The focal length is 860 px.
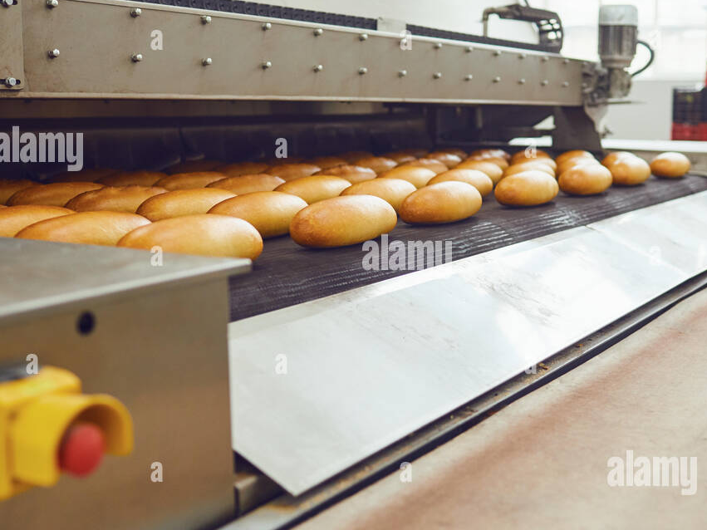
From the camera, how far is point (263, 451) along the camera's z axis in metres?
0.92

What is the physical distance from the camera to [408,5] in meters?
2.86

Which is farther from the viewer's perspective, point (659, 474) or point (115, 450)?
point (659, 474)

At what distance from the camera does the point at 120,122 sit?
7.08 ft

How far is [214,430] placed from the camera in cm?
82

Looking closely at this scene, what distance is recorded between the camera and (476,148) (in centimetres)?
308

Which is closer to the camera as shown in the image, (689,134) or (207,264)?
(207,264)

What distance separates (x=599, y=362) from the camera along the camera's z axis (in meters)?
1.46

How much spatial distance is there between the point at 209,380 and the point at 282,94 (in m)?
0.96

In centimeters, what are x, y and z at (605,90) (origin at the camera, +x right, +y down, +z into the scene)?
(89, -61, 299)

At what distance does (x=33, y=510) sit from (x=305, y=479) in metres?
0.30

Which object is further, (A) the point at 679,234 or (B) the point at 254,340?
(A) the point at 679,234

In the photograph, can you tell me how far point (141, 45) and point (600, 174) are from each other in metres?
1.46

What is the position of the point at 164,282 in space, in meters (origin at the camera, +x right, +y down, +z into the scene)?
(-0.16, 0.02, 0.76)

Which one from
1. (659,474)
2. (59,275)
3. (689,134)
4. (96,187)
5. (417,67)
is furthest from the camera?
(689,134)

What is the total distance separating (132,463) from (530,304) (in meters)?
0.94

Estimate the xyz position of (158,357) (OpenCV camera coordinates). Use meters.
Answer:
(-0.17, 0.08, 0.76)

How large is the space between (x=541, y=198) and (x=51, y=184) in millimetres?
1142

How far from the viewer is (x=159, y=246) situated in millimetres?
1234

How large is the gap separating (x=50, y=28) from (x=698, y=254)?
1.73m

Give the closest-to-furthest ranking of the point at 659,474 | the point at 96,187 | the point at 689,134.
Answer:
the point at 659,474
the point at 96,187
the point at 689,134

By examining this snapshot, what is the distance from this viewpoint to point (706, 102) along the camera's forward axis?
653cm

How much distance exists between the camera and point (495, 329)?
4.57 ft
